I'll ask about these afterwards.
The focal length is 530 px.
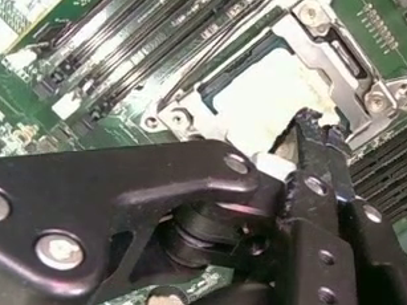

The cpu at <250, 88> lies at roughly 0.21 metres from the camera.
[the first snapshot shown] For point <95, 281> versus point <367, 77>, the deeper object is point <367, 77>.
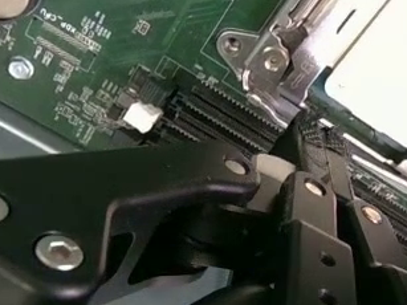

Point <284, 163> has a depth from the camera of 0.13 metres.
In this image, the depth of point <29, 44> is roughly 0.18 metres.
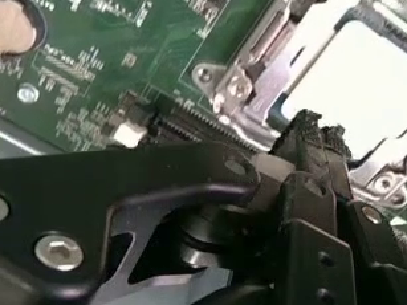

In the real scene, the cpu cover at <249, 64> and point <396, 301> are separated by 0.12 metres, point to point.
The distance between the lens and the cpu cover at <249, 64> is 0.19 metres.
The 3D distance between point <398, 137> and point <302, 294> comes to 0.13 metres.
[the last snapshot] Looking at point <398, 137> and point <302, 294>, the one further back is point <398, 137>.
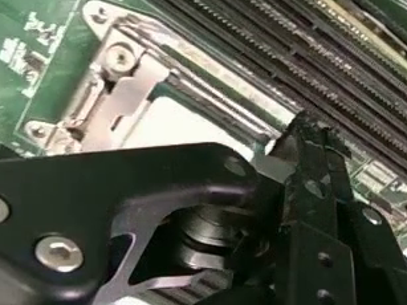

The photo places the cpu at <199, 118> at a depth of 0.17 metres.
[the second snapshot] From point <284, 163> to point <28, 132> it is 0.10 metres.
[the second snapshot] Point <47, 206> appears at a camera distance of 0.08 metres.
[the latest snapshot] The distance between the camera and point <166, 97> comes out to 0.17 metres.
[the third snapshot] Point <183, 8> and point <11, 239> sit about 0.13 metres from each other.
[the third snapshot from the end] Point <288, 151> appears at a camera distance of 0.15 metres.
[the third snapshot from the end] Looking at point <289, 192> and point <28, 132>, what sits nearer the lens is point <289, 192>.
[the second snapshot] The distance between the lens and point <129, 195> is 0.09 metres.
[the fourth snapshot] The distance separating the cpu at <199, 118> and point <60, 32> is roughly 0.05 metres.
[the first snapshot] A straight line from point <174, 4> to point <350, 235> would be 0.13 metres long.
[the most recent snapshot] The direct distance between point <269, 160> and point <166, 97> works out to 0.05 metres.
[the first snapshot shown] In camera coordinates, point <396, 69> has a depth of 0.21 metres.
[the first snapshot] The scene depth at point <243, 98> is 0.22 metres.
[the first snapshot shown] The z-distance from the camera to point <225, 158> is 0.12 metres.
